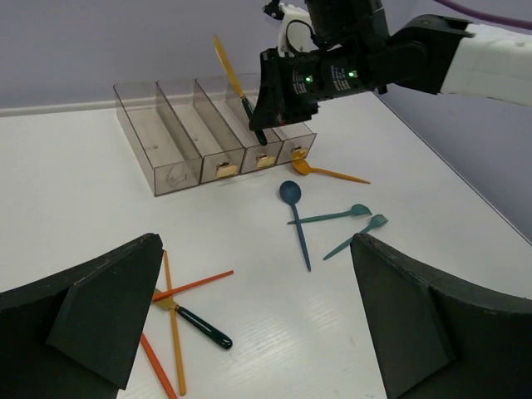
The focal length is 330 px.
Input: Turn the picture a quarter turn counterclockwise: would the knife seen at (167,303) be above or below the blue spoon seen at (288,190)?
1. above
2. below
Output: 2. below
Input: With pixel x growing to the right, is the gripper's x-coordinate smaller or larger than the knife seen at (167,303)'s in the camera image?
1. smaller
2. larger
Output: 2. larger
